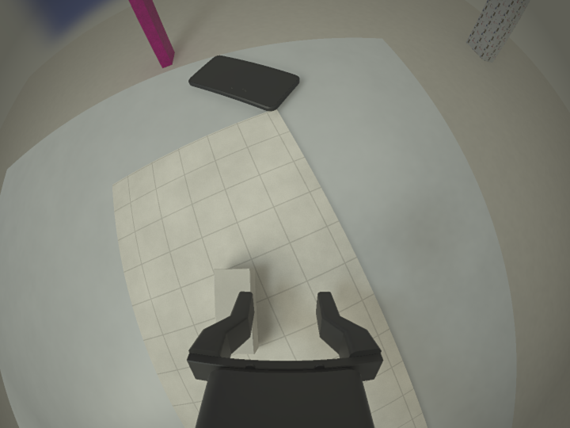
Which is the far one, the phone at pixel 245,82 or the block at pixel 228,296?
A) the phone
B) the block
A
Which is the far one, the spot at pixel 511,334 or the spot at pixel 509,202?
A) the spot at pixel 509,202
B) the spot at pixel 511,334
A
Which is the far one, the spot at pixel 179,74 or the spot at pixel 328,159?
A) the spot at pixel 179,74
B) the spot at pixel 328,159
A
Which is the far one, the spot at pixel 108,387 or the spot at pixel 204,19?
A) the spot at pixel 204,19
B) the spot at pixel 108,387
A
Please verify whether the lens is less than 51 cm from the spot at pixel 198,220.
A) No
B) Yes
B
